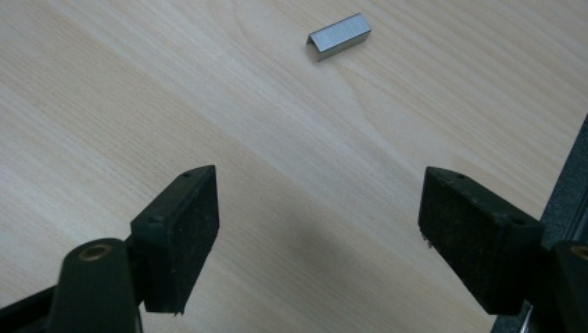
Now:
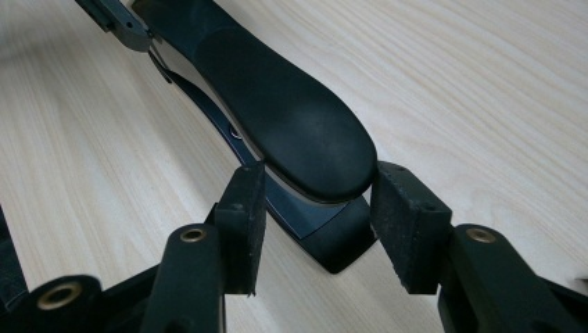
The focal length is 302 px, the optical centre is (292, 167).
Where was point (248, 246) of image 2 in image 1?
on the gripper
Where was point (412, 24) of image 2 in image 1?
out of view
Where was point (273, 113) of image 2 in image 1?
out of view
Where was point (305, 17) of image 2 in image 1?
out of view
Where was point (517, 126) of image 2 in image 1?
out of view
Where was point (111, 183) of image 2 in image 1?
out of view
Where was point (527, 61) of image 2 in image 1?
out of view
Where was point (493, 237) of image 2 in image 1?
on the gripper
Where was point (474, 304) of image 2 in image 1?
on the gripper
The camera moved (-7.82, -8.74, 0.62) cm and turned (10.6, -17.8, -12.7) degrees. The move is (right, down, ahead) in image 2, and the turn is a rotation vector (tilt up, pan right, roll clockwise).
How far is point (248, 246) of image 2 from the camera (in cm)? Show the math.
In image 1: it moves with the camera, so can't triangulate
Estimated depth ≈ 7.5 cm
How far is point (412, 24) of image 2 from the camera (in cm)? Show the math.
In image 1: out of view, so can't triangulate
Estimated depth ≈ 23.9 cm
